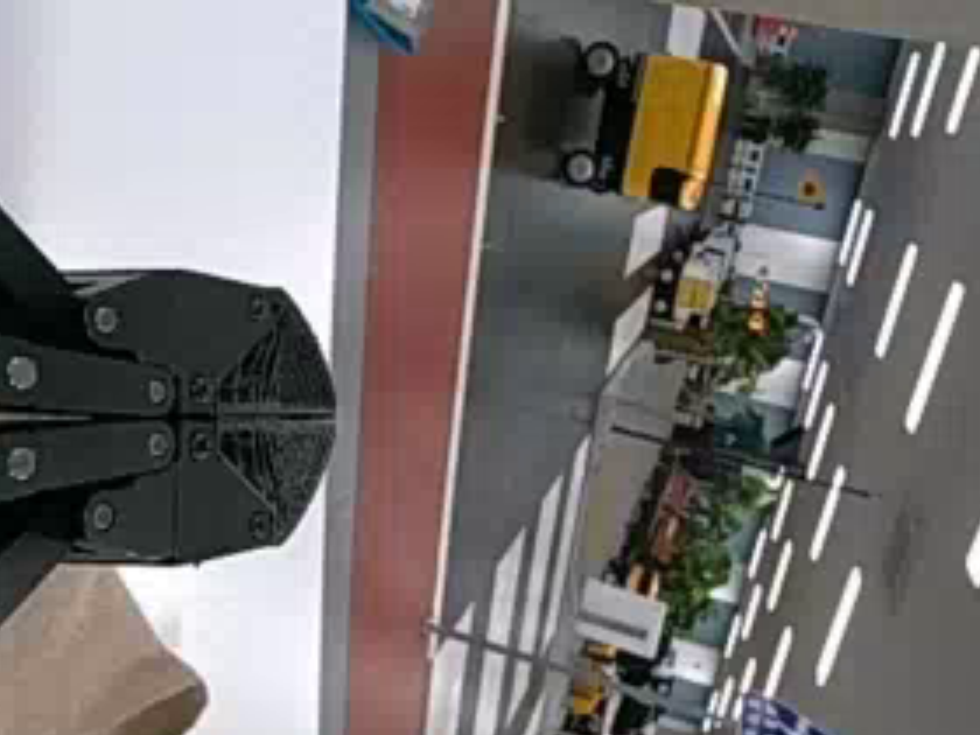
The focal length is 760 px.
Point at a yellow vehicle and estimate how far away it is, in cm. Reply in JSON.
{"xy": [645, 162], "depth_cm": 390.8}
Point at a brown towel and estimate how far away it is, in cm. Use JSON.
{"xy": [75, 698], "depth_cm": 41.9}
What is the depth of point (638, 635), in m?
7.825
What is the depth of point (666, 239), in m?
8.899
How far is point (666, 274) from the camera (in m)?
9.025
